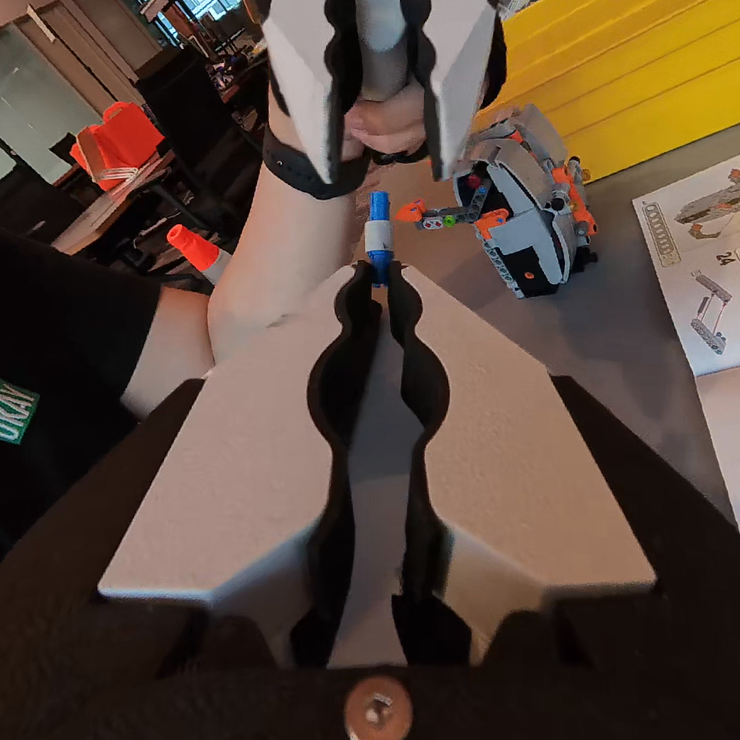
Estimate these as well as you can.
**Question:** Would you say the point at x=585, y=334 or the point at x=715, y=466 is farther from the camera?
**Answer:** The point at x=585, y=334

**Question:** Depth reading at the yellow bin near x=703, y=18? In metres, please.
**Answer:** 0.340 meters

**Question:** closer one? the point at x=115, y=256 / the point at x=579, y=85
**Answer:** The point at x=579, y=85

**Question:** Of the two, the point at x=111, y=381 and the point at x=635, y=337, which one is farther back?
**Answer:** The point at x=111, y=381

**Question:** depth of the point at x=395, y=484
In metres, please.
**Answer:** 0.372 meters

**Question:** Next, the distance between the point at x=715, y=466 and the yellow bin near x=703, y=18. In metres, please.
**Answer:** 0.288 meters

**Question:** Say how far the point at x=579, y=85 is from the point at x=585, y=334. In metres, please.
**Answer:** 0.187 meters

